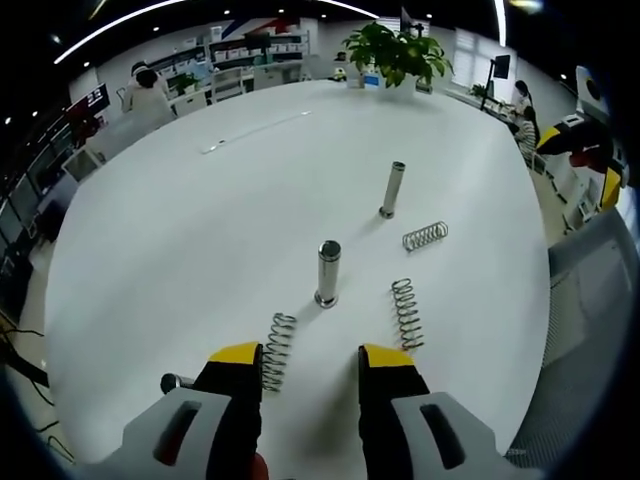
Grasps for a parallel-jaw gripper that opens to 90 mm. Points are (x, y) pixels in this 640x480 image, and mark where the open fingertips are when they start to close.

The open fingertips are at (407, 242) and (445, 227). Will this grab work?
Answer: No

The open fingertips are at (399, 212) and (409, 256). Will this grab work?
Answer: No

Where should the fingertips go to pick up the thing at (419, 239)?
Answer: [[417, 224], [437, 247]]

